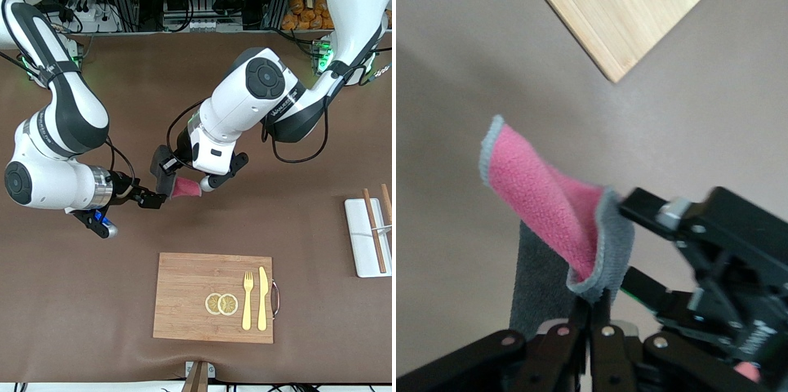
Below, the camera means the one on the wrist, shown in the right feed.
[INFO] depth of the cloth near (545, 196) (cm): 14.5
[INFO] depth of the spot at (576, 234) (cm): 14.5
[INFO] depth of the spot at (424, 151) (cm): 38.2
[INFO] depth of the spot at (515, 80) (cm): 38.0
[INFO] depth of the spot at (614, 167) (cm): 48.0
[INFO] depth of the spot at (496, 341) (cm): 11.0
